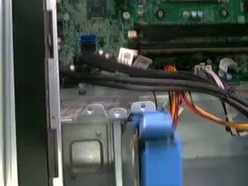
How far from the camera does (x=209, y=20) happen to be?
0.373 m

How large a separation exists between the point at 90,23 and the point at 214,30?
0.140 metres

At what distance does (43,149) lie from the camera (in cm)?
20.7

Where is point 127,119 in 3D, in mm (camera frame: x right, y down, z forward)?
(2, 18, 230)

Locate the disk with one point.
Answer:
(157, 158)

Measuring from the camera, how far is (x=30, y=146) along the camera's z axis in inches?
8.13

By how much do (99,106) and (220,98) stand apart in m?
0.142

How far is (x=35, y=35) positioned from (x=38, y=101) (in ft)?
0.135

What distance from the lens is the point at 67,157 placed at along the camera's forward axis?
0.377 m

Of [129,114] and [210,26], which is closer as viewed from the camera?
[129,114]

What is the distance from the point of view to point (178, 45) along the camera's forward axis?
0.357 m

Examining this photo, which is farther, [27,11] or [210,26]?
[210,26]

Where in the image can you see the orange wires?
[243, 126]

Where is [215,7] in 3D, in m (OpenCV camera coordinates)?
(0.106, -0.099, 0.374)

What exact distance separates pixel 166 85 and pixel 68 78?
101 mm

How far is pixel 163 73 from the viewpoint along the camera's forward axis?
30.2 centimetres

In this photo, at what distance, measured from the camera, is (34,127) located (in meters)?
0.207

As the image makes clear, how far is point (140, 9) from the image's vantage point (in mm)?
367

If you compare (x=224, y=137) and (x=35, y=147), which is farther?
(x=224, y=137)
